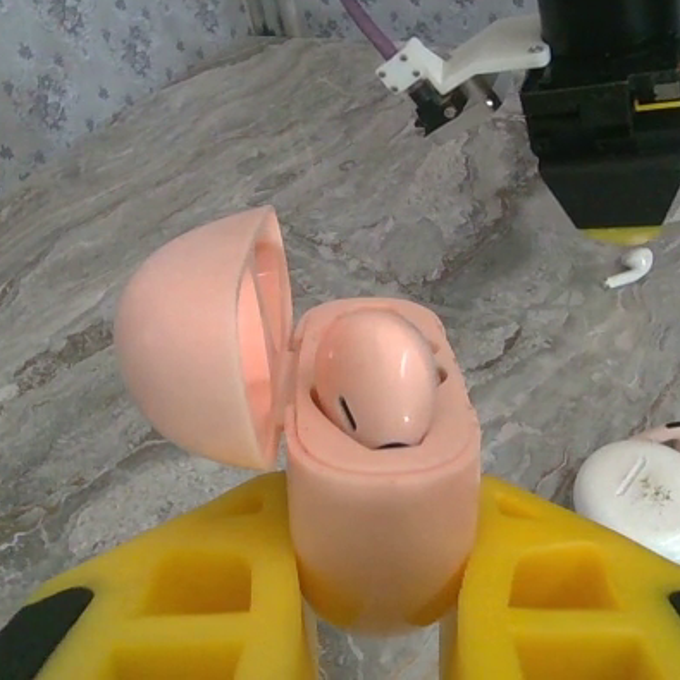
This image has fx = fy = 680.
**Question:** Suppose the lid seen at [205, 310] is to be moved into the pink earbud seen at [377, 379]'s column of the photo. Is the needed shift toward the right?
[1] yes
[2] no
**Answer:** [1]

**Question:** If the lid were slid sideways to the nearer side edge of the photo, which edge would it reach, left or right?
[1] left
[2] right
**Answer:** [1]

